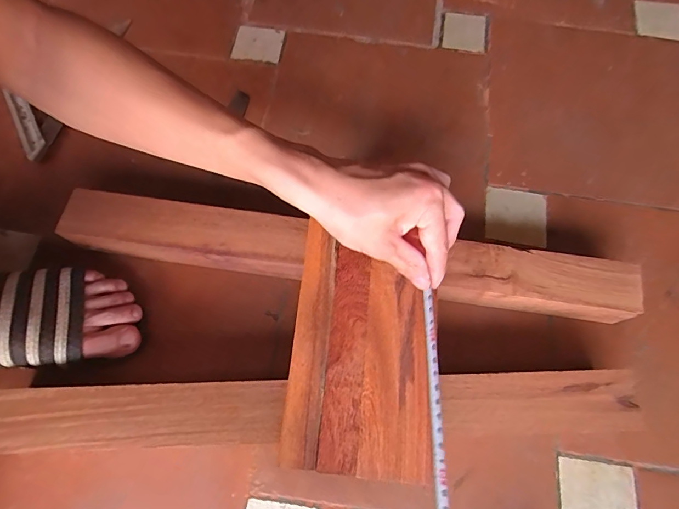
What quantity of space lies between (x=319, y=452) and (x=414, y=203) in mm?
203

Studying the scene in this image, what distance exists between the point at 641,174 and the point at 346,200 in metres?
0.45

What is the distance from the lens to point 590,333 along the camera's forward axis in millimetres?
450

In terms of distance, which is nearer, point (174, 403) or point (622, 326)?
point (174, 403)

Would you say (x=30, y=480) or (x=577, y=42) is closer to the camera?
(x=30, y=480)

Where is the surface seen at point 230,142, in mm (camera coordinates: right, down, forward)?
(-76, -78, 277)

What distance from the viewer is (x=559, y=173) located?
51.5cm

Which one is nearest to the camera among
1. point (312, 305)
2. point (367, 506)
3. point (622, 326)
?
point (312, 305)

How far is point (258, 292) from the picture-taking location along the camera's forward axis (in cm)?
45.4

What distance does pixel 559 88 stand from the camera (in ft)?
1.94

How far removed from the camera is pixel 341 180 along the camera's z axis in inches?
10.87

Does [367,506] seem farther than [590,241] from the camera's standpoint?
No

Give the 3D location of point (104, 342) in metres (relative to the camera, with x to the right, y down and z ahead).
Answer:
(-0.237, 0.089, 0.400)

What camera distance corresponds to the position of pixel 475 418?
0.37 m

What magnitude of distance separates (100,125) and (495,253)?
0.38m

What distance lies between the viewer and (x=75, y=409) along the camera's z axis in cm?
36.0

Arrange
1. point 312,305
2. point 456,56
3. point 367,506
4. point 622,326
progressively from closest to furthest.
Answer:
point 312,305 < point 367,506 < point 622,326 < point 456,56

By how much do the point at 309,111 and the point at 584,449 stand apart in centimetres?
50.8

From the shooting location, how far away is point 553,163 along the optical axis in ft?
1.70

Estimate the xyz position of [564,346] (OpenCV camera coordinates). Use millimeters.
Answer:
(257, 105, 452)

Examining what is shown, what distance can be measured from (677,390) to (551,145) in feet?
1.05

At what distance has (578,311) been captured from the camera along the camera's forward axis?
1.403 ft

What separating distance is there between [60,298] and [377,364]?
32.6cm
